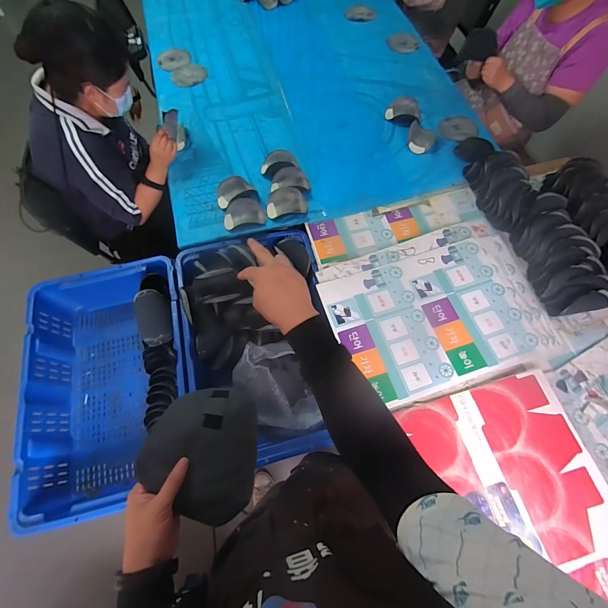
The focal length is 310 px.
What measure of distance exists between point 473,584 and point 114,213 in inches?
51.71

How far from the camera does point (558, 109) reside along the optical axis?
4.296 ft

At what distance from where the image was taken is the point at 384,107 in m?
1.324

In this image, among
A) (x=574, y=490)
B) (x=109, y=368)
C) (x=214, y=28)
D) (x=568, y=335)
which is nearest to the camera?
(x=574, y=490)

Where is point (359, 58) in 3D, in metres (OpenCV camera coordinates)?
(0.266, -1.172, 1.500)

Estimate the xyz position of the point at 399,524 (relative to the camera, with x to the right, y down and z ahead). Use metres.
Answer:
(0.101, 0.234, 0.333)

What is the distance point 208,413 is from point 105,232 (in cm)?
109.3

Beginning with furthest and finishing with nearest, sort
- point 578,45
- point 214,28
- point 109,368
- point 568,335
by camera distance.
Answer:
point 214,28
point 578,45
point 109,368
point 568,335

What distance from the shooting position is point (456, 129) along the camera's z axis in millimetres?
1285

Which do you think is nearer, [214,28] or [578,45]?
[578,45]

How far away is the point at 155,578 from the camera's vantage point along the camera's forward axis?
0.412 metres

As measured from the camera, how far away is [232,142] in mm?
1246

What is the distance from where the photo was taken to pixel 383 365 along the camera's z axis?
0.860 metres

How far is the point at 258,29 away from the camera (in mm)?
1593

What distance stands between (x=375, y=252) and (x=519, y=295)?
0.452 metres

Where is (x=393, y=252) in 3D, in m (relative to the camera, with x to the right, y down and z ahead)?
(0.286, -0.164, 1.008)

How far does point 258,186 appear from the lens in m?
1.152

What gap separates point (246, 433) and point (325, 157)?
1045 millimetres

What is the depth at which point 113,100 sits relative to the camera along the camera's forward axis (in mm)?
1007

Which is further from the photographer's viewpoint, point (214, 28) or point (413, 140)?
point (214, 28)

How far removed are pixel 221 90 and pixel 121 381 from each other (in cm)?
127.8

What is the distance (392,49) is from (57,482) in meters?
2.173

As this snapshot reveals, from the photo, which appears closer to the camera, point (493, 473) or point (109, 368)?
point (493, 473)
